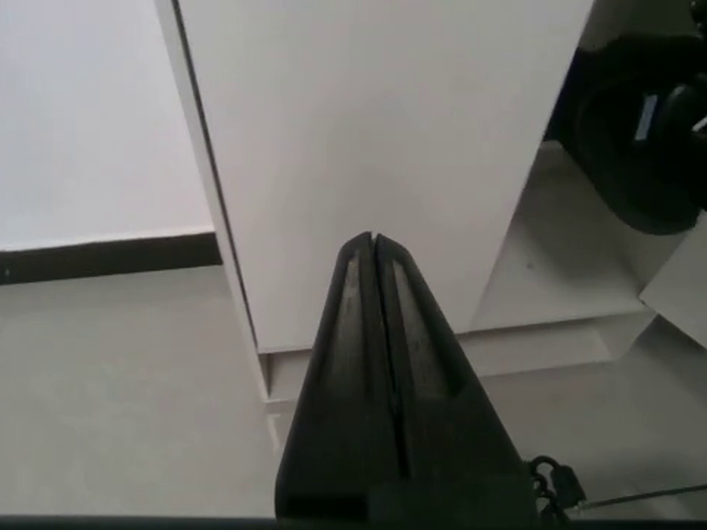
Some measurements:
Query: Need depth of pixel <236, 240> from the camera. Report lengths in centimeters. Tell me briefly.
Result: From the lens, pixel <236, 240> is about 32 centimeters away.
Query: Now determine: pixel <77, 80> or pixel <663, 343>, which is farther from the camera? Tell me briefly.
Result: Of pixel <77, 80> and pixel <663, 343>, the camera is farther from pixel <663, 343>.
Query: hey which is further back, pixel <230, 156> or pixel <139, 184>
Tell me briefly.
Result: Measured from the camera, the farther of pixel <230, 156> and pixel <139, 184> is pixel <139, 184>.
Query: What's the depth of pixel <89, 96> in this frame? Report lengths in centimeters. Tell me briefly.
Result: Pixel <89, 96> lies at roughly 46 centimeters from the camera.
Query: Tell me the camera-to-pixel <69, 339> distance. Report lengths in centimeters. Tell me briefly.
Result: The distance from the camera to pixel <69, 339> is 56 centimeters.
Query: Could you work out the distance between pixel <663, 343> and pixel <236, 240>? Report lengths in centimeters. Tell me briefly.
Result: The real-world distance between pixel <663, 343> and pixel <236, 240> is approximately 55 centimeters.
